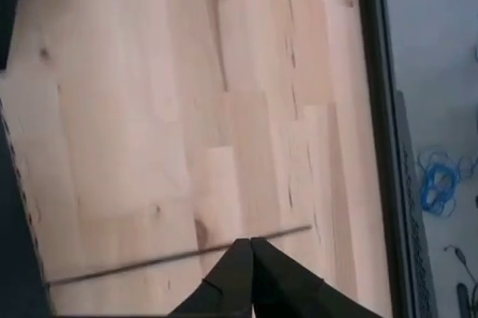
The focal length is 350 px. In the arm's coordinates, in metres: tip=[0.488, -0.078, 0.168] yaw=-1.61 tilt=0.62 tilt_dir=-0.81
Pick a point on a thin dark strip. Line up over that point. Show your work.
Thin dark strip: at (130, 267)
Going straight down, the gripper lands at: (140, 227)
Error right in the image: about -0.006 m
Error up in the image: about -0.027 m
Image right, in the arm's axes = (cos(yaw), sin(yaw)) = (cos(-1.61), sin(-1.61)) = (-0.039, -0.999)
Image up, in the arm's axes = (-sin(yaw), cos(yaw)) = (0.999, -0.039)
Move = error right * image right + error up * image up = -0.006 * (-0.039, -0.999) + (-0.027) * (0.999, -0.039) = (-0.027, 0.007) m
Goal = tip + move = (0.488, -0.078) + (-0.027, 0.007) = (0.461, -0.071) m
Distance to move = sqrt((-0.027)^2 + 0.007^2) = 0.028 m
Lined up before moving (within 0.02 m)? 0.028 >= 0.02, so no
